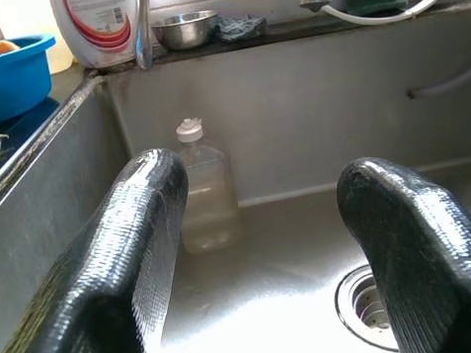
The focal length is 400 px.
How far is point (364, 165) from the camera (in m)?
0.091
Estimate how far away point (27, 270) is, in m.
0.239
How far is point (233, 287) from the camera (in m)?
0.459
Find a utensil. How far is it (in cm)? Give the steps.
Pixel: (191, 30)
Edges: (156, 37), (218, 25)
Size in the image = √((218 − 156)² + (37 − 25)²) = 63 px
True size ≈ 7.8 cm
Distance = focal length × true size / size in the image = 400 × 7.8 / 63 = 49.5 cm
